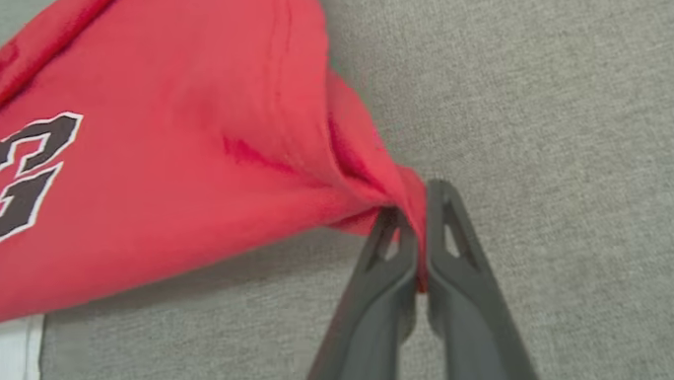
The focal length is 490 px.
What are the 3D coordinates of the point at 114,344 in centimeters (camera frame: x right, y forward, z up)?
(-9.1, 22.1, -6.4)

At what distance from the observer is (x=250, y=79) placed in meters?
0.173

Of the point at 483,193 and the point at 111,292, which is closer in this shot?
the point at 483,193

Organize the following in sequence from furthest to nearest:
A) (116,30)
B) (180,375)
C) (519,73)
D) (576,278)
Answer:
(116,30) > (180,375) > (519,73) > (576,278)

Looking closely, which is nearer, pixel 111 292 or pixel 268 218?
pixel 268 218

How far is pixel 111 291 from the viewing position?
0.199m

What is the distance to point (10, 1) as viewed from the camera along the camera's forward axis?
0.368m

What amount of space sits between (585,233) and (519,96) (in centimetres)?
5.8

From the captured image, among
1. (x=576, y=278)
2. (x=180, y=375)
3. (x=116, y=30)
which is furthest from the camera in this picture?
(x=116, y=30)

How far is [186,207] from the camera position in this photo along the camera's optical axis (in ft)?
0.608

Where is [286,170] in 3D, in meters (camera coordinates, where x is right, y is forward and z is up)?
(-0.016, 0.166, 0.007)

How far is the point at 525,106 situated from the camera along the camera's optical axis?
178 millimetres

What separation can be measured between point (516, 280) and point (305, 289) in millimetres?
78

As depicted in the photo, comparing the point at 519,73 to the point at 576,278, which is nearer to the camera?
the point at 576,278

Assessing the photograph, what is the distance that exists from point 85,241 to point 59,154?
0.203ft

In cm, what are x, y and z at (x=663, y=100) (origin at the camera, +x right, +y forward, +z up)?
(11.6, 15.8, 3.2)

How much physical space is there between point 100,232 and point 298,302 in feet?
0.262

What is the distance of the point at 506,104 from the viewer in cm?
18.1

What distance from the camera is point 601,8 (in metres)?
0.178

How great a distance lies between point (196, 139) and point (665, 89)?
18.0 cm

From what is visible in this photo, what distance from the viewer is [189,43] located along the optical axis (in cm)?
23.5

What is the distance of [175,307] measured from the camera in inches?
8.42

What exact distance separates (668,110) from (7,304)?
0.263m
